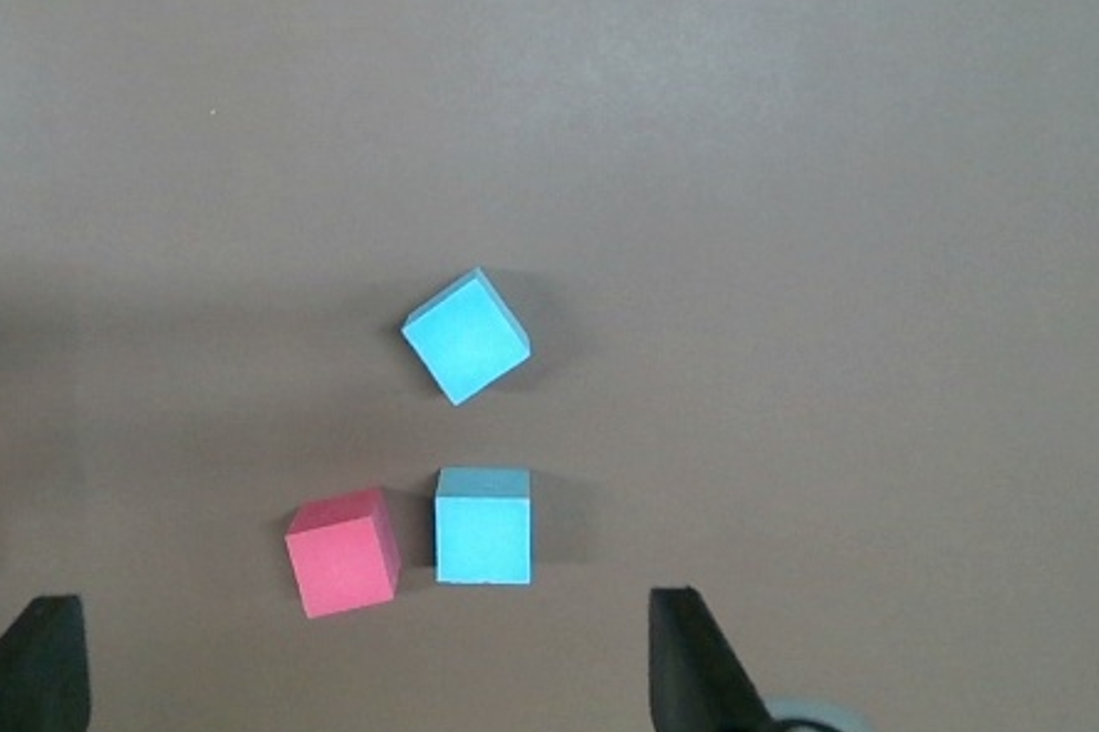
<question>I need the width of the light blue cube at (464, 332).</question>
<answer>6.3 cm</answer>
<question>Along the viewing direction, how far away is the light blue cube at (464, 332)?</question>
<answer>60.6 cm</answer>
